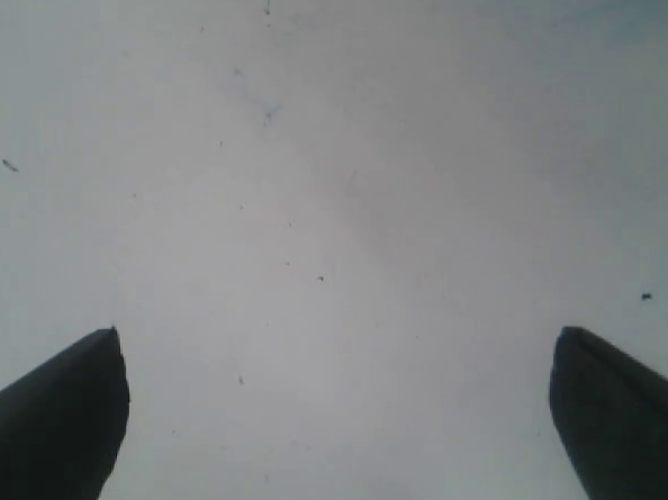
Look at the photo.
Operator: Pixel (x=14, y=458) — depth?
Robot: Roughly 3.3 in
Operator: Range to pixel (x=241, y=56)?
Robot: Roughly 8.1 in
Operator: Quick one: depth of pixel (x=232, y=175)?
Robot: Roughly 8.4 in
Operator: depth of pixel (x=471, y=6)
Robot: Roughly 7.6 in
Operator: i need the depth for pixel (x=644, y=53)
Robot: Roughly 7.5 in
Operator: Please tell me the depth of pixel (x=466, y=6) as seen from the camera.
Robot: Roughly 7.6 in
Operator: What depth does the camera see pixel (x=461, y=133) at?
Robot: Roughly 7.9 in
